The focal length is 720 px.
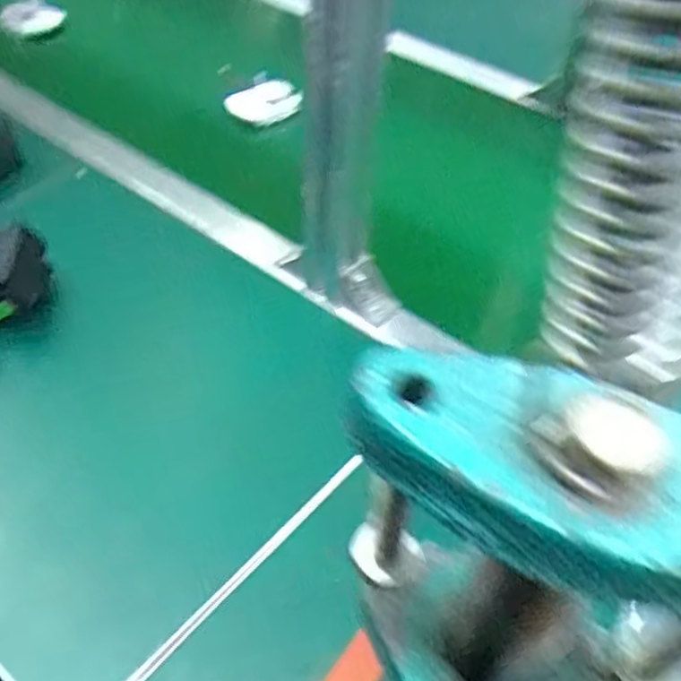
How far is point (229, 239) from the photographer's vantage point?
693mm

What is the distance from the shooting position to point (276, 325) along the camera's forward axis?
0.691m

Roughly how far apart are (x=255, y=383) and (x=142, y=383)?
4.36 inches

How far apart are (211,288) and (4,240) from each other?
184 mm

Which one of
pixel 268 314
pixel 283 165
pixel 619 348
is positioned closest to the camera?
pixel 619 348

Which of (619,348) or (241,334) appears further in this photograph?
(241,334)

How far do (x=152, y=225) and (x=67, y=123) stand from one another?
0.160m

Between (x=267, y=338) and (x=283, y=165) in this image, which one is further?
(x=283, y=165)

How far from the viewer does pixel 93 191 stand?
0.707 metres

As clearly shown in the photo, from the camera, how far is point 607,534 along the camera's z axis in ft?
0.328

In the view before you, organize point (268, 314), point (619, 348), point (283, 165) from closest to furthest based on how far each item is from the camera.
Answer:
point (619, 348) → point (268, 314) → point (283, 165)

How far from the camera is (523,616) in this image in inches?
5.09

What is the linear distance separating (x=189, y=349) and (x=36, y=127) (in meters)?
0.301

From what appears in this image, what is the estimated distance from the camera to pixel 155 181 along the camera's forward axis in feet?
2.284

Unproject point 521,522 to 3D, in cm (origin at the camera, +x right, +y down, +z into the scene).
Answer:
(2.6, 2.6, 10.3)

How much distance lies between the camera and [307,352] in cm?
69.3

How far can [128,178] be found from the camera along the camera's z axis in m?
0.708

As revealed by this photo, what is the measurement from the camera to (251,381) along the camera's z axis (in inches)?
28.03

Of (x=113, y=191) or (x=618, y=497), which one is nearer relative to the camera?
(x=618, y=497)

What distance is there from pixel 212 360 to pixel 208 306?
5.5 centimetres

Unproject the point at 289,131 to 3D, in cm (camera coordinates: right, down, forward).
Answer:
(-5.6, -23.1, 79.6)

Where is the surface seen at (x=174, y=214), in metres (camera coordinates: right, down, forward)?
(-0.162, -0.122, 0.701)

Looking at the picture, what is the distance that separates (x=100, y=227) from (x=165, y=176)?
8.4 cm
